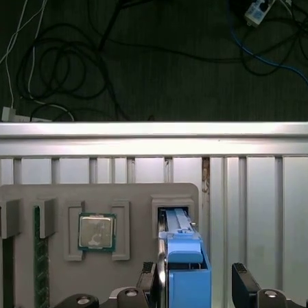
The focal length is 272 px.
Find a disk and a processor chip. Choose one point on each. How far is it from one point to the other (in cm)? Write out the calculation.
Disk: pixel (185, 271), depth ≈ 13.2 cm
Processor chip: pixel (96, 232), depth ≈ 26.7 cm
Gap in the image plane ≈ 8.4 cm
Depth gap = 26.7 - 13.2 = 13.5 cm
Total distance = sqrt(gap in the image plane^2 + depth gap^2) = sqrt(8.4^2 + 13.5^2) = 15.9 cm
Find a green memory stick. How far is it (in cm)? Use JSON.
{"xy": [41, 261], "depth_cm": 26.2}
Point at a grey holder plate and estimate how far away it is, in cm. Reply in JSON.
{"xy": [134, 199], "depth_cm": 27.9}
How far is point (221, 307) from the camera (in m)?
0.293
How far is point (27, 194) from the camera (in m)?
0.277
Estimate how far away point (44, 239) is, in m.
0.268
